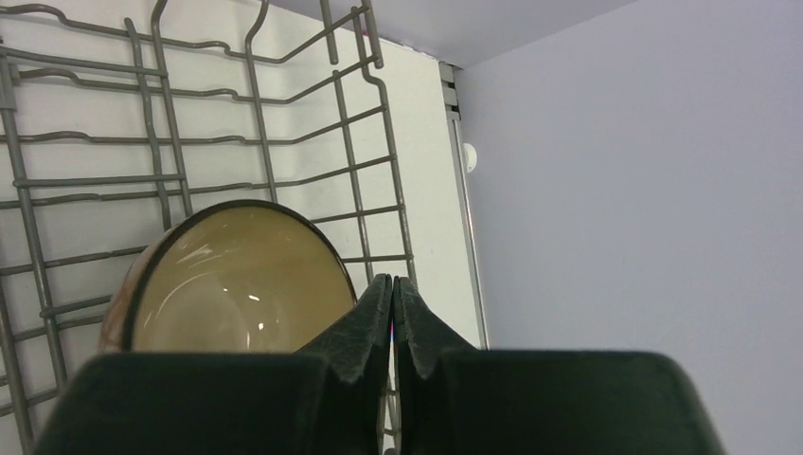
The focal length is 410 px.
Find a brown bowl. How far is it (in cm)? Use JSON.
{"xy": [238, 286], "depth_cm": 22.2}
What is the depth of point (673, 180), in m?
0.398
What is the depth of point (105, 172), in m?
0.208
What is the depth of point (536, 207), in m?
0.488
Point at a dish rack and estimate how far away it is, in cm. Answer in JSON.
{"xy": [57, 70], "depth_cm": 19.4}
